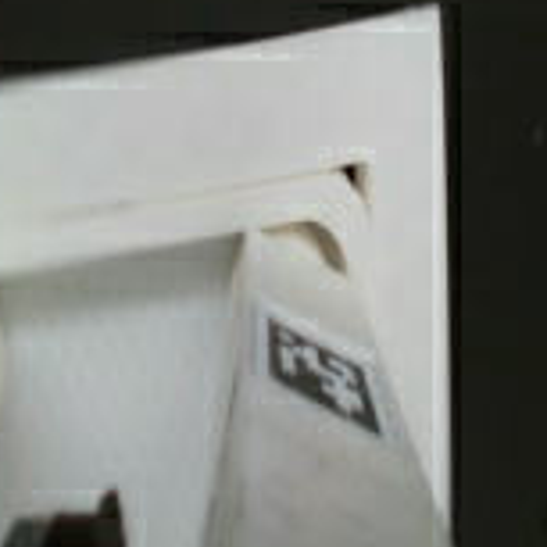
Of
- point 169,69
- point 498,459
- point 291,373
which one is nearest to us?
point 291,373

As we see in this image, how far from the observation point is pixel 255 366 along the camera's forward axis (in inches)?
3.92

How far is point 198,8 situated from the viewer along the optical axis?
0.558 feet

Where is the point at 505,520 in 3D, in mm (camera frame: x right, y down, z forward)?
(80, 48, 194)

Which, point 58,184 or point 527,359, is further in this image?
point 527,359

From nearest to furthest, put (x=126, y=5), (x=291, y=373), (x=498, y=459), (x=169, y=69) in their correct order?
(x=291, y=373) < (x=169, y=69) < (x=126, y=5) < (x=498, y=459)

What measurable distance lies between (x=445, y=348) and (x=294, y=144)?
0.053 m

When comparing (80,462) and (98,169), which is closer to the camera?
(98,169)

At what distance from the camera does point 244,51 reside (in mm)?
145

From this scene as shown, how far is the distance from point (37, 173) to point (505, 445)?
153mm

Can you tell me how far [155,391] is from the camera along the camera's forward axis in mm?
184

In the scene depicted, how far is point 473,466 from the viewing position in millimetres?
191

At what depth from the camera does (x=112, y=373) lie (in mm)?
183

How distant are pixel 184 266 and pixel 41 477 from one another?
6.1 cm

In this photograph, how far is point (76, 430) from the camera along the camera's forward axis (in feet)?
0.606

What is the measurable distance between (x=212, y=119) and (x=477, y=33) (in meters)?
0.085

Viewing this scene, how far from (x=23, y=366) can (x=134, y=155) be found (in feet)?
0.208

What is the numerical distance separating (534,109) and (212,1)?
10.2 cm

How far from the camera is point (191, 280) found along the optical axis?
0.588 feet

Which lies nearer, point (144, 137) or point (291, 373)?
point (291, 373)

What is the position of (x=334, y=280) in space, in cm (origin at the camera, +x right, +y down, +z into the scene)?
(1.6, 0.1, 15.0)

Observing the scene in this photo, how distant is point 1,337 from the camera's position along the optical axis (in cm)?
17.6

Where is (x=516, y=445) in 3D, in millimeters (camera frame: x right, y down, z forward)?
(83, 33, 190)
